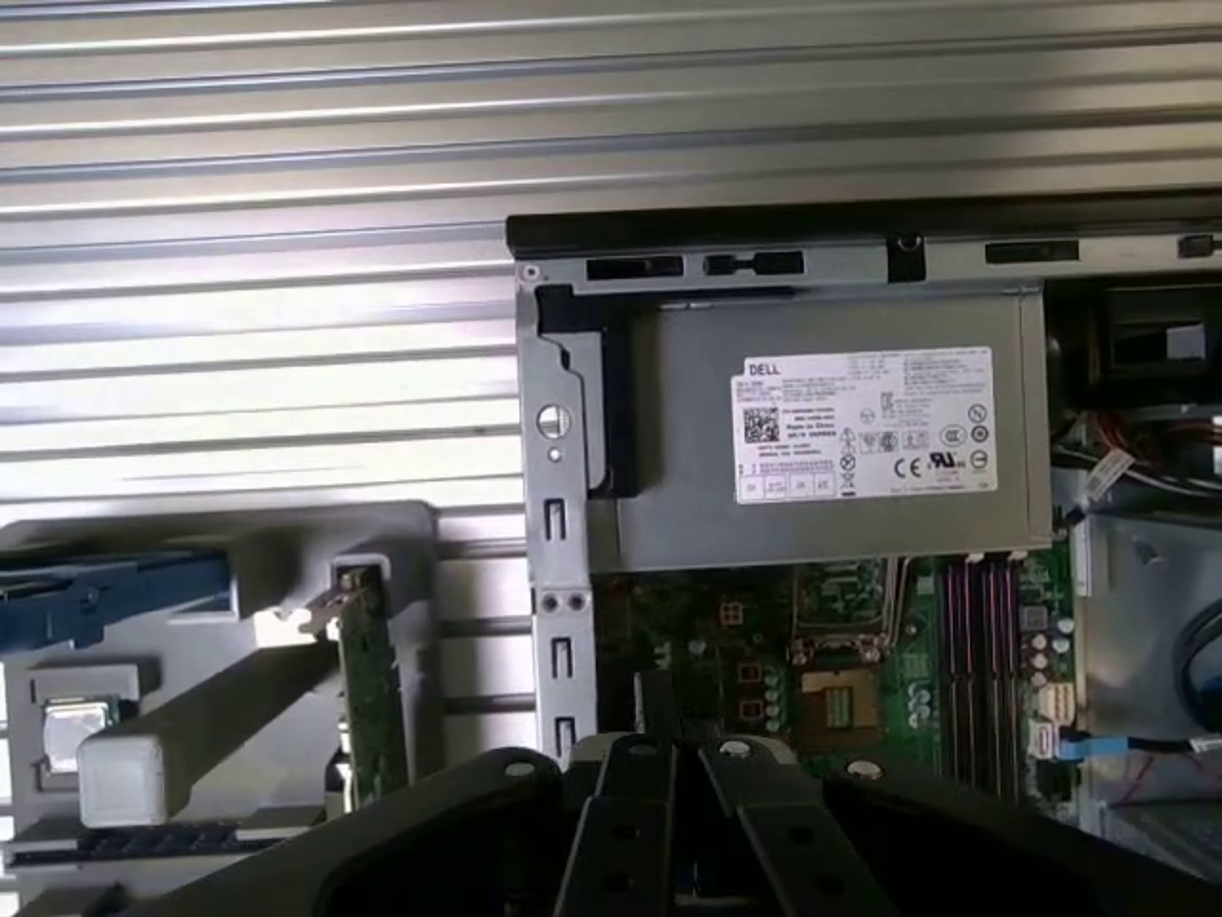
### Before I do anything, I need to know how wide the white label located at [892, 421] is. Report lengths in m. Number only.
0.042

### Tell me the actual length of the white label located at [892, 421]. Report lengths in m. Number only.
0.077

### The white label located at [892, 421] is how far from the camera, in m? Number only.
0.221

